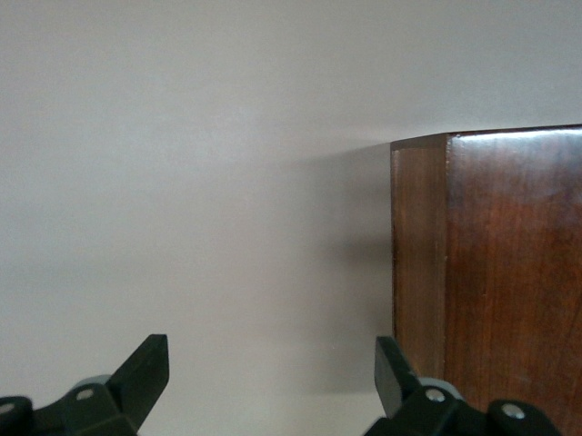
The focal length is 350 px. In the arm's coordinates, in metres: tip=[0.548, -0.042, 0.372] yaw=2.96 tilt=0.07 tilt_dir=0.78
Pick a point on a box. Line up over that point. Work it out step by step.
Box: at (492, 272)
Where the gripper would land: (297, 226)
Offset right in the image ≈ 0.188 m
Offset up in the image ≈ -0.013 m
Image right, in the arm's axes = (cos(yaw), sin(yaw)) = (cos(2.96), sin(2.96)) = (-0.984, 0.181)
Image up, in the arm's axes = (-sin(yaw), cos(yaw)) = (-0.181, -0.984)
Move = offset right * image right + offset up * image up = 0.188 * (-0.984, 0.181) + (-0.013) * (-0.181, -0.984) = (-0.183, 0.047) m
Target = tip + move = (0.548, -0.042) + (-0.183, 0.047) = (0.365, 0.005) m
Distance to move = sqrt((-0.183)^2 + 0.047^2) = 0.189 m
Lined up to begin with (within 0.02 m)? 0.189 >= 0.02, so no
